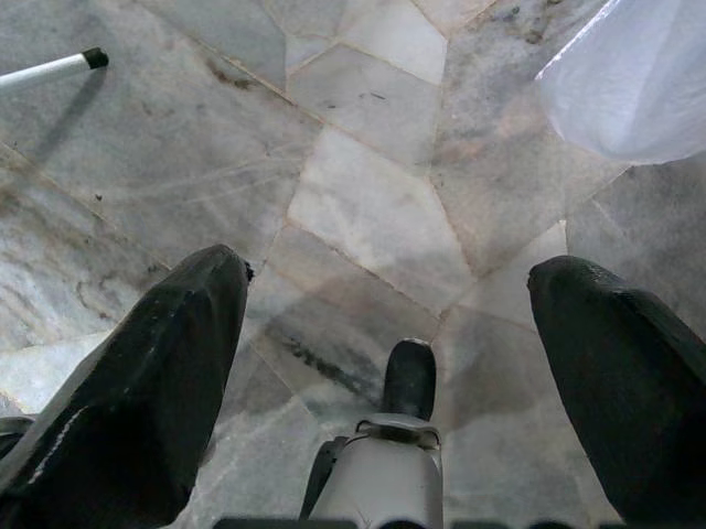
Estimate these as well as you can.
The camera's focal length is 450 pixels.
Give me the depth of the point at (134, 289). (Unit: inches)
Roughly 26.7 in
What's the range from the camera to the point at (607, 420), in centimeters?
Roughly 7.4 cm
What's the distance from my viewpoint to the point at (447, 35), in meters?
Roughly 0.670 m
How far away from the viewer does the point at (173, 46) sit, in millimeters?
Roughly 708 mm
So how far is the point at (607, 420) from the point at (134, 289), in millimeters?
Roughly 711 mm
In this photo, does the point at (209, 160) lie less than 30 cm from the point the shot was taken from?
Nope
